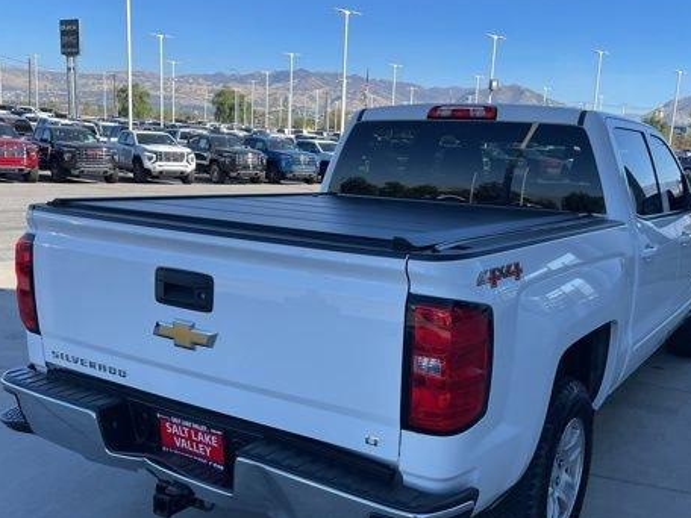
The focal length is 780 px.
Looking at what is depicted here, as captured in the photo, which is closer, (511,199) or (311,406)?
(311,406)

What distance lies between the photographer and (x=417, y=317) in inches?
90.4

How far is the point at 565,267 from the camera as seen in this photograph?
3.01 m

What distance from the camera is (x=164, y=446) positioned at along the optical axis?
299 cm

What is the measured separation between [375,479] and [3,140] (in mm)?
22890

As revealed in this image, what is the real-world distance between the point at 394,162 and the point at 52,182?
2200 cm

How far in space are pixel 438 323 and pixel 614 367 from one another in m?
1.94

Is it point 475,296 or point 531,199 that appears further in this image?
point 531,199

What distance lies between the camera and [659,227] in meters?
4.58

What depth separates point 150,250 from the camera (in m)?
2.87

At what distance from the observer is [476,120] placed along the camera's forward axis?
14.8ft

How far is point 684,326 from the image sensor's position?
258 inches

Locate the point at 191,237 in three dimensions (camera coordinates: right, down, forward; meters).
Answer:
(-0.53, -0.08, 2.75)

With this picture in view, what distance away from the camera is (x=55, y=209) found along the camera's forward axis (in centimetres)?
327

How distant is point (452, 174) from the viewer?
4.56 m

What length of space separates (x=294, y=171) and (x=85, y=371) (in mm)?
26797

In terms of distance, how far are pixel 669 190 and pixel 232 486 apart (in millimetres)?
3661

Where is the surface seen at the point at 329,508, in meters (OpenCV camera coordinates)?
(-0.05, 0.77, 2.39)

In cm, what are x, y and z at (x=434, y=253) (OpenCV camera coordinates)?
(26, -2, 232)

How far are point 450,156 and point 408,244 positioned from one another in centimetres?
231

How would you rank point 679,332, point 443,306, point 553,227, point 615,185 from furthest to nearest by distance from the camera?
point 679,332
point 615,185
point 553,227
point 443,306

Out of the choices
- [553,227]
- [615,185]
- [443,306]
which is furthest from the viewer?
[615,185]

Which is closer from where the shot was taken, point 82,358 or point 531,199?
point 82,358
